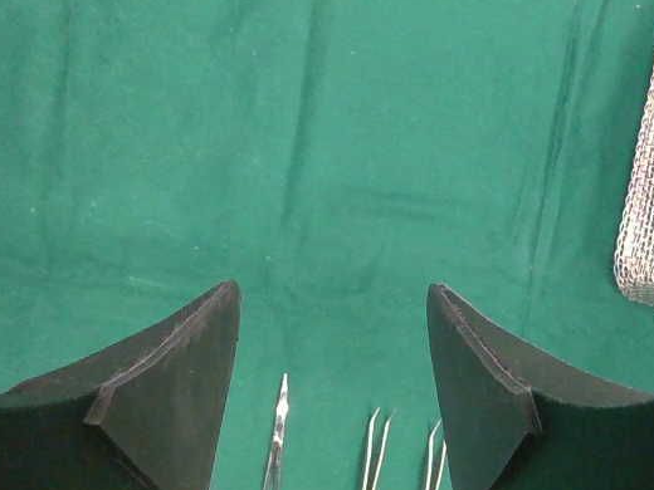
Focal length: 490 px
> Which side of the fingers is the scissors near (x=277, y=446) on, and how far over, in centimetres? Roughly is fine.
left 4
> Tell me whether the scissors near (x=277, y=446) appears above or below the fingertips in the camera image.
below
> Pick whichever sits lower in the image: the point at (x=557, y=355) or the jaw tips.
the point at (x=557, y=355)
